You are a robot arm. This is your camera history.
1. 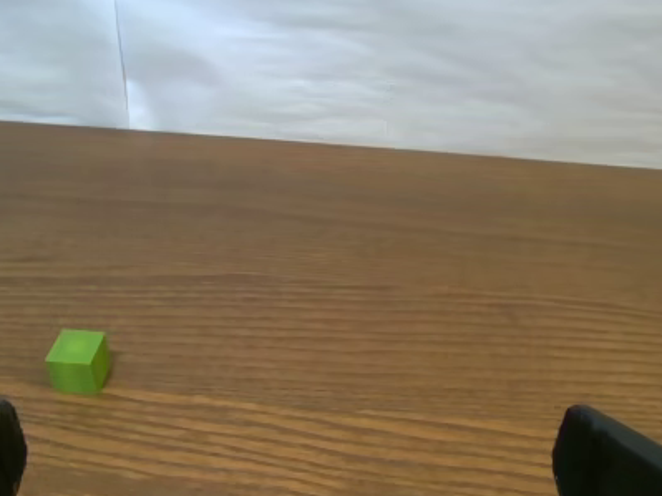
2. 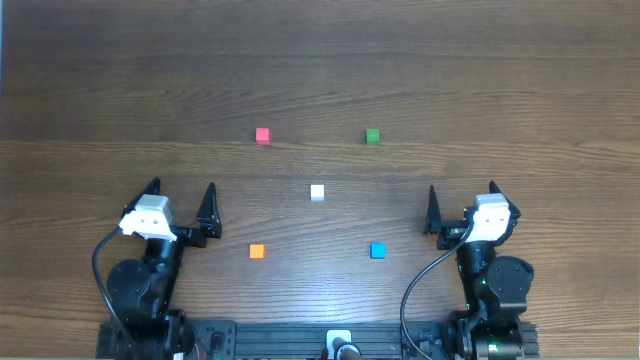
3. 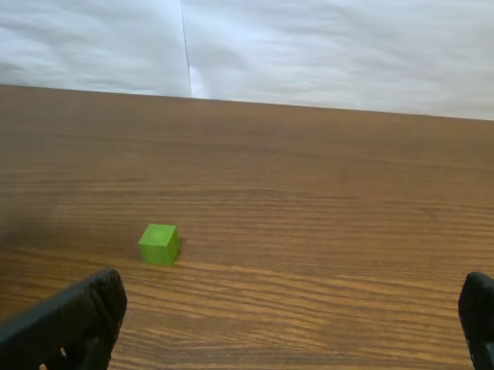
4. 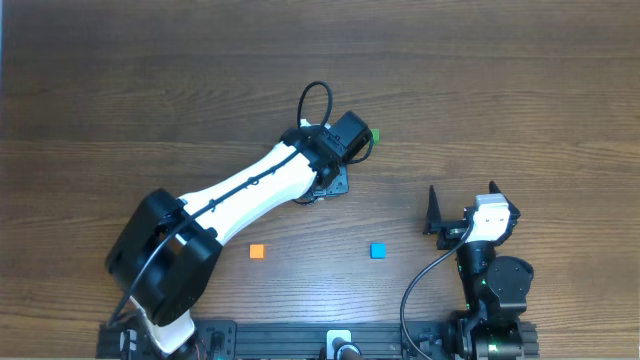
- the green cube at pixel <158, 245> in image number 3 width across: 3.7 centimetres
